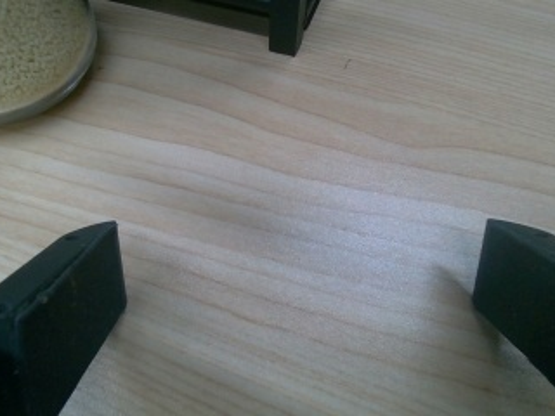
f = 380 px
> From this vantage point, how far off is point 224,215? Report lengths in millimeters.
Approximately 146 millimeters.
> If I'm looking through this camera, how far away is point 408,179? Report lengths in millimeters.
It's roughly 156 millimeters from the lens.
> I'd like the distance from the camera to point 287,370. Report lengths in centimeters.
Roughly 12.2 centimeters from the viewpoint.
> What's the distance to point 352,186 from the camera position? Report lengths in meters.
Estimated at 0.153 meters.
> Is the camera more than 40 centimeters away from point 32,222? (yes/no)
no
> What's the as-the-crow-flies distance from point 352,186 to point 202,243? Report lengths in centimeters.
Around 6.4 centimeters.
